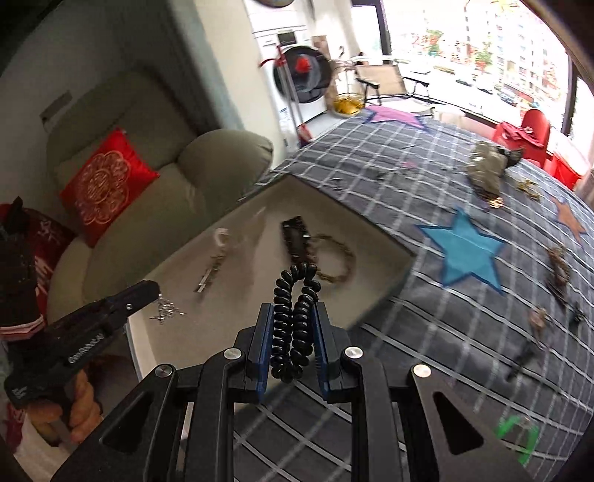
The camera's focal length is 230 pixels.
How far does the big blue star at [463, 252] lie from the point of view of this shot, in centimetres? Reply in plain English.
From where the picture was taken, the big blue star at [463, 252] is about 21.3 centimetres away.

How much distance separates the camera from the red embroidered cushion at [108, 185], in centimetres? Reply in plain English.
Relative to the camera, the red embroidered cushion at [108, 185] sits at a depth of 64.7 centimetres.

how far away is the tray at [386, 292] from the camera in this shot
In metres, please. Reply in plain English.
Measured from the camera, the tray at [386, 292] is 0.175 metres away.

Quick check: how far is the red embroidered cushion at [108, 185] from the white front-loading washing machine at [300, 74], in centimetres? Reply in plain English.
The distance of the red embroidered cushion at [108, 185] from the white front-loading washing machine at [300, 74] is about 150.1 centimetres.

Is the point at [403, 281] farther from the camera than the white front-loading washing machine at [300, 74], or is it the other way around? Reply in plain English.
Between the point at [403, 281] and the white front-loading washing machine at [300, 74], the greater distance from the camera belongs to the white front-loading washing machine at [300, 74].

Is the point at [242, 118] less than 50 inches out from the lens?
yes

